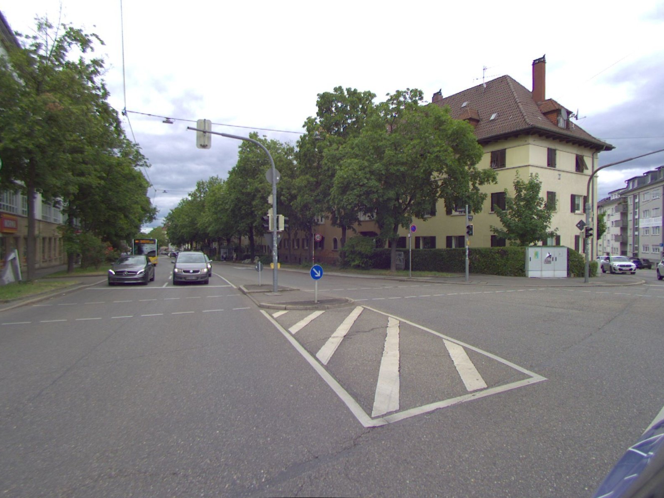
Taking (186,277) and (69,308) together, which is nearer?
(69,308)

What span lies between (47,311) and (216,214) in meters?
56.9

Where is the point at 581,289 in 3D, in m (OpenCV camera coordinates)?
(10.18, 1.57, 17.43)

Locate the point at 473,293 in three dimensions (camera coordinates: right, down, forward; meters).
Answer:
(5.04, 1.52, 15.02)

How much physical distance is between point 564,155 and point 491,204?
5923mm

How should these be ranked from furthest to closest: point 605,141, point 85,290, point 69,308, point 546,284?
point 605,141 → point 546,284 → point 85,290 → point 69,308

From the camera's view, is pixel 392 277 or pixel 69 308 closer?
pixel 69 308

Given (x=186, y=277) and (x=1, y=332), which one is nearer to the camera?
(x=1, y=332)

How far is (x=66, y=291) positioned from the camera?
15438mm

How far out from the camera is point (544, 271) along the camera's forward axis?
24202mm

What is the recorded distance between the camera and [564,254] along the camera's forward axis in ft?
79.8

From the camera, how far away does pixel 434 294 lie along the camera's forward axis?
47.3 feet

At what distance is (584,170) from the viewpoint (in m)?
31.3

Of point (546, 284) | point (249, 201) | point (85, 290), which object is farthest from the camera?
point (249, 201)

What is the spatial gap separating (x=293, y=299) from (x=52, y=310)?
6.45 meters

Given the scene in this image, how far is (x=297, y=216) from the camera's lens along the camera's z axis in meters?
40.9

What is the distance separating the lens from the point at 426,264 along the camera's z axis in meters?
31.4

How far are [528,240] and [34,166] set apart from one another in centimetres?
2586

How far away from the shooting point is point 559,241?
29.6 metres

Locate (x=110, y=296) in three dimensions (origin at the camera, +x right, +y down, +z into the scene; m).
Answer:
(-7.80, 1.62, 14.11)

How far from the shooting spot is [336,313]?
9901 millimetres

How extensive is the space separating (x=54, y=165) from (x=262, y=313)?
1300 centimetres

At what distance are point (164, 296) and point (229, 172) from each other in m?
39.5
